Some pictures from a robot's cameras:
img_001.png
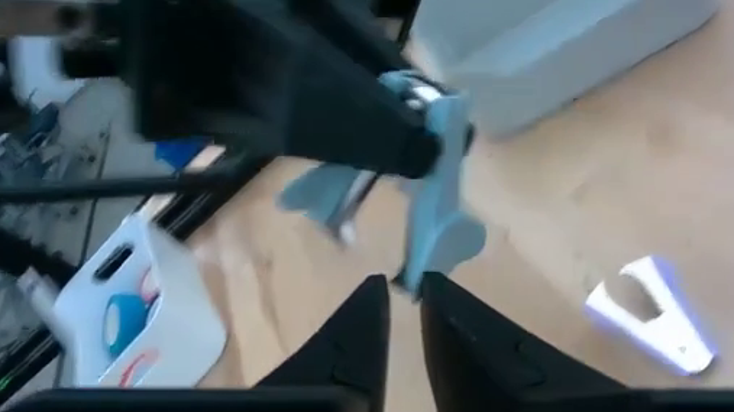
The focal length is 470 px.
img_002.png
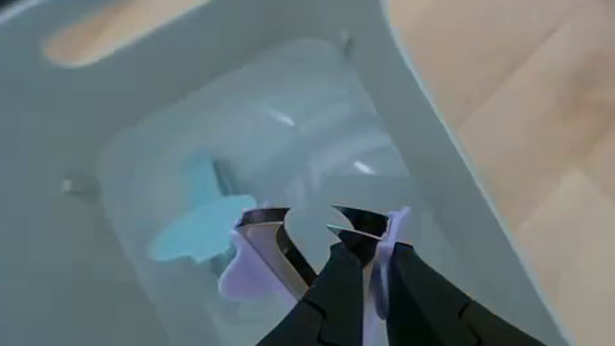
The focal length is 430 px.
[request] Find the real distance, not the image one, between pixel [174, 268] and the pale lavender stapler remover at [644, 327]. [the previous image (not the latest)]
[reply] Somewhere around 38.8 cm.
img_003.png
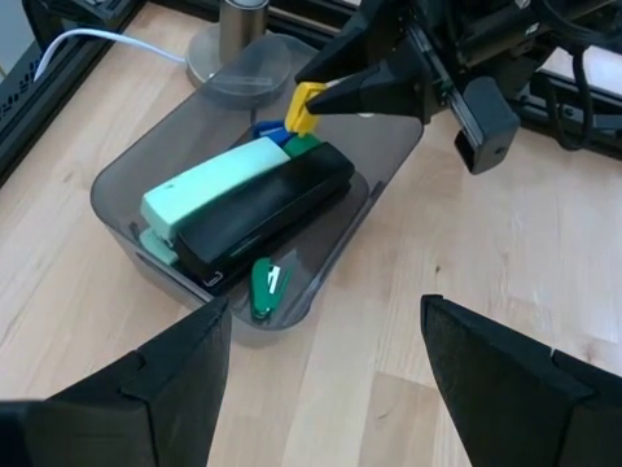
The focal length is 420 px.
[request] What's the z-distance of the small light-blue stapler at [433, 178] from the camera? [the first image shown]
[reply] 11.1 cm from the camera.
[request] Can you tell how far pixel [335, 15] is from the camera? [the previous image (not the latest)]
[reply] About 16.5 cm.
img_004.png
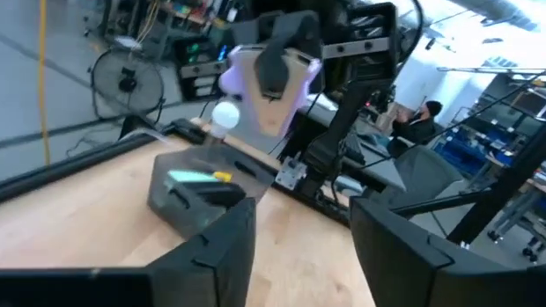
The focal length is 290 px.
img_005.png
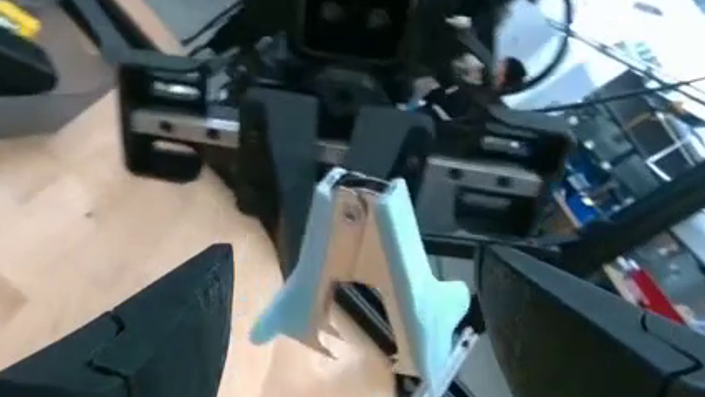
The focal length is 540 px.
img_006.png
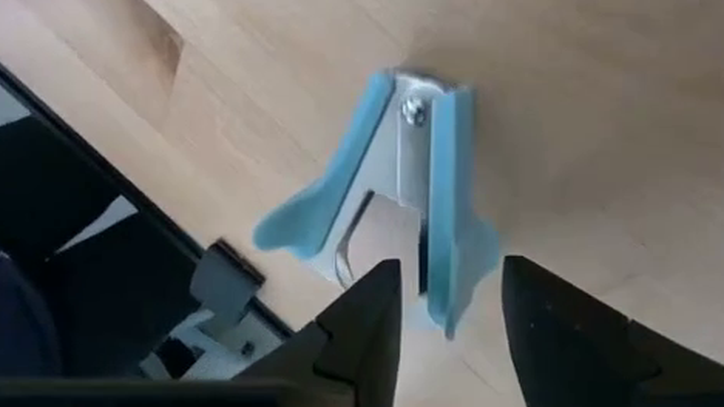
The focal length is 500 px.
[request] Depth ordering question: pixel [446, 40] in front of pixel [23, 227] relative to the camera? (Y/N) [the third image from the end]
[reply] N
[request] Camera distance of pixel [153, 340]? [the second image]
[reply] 16.5 cm or so.
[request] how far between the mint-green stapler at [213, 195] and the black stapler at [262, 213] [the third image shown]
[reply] ~3.3 cm
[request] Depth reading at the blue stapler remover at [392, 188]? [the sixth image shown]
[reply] Maybe 10.2 cm.
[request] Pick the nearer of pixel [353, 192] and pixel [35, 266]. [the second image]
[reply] Should be pixel [35, 266].
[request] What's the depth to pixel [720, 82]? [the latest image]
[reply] Maybe 7.4 cm.
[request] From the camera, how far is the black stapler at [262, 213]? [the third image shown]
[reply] 26.3 cm.
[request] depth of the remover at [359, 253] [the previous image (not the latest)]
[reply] 12.8 cm.
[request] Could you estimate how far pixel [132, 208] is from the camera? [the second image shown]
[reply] That's 18.5 cm.
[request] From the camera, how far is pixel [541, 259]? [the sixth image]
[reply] Looks like 11.7 cm.
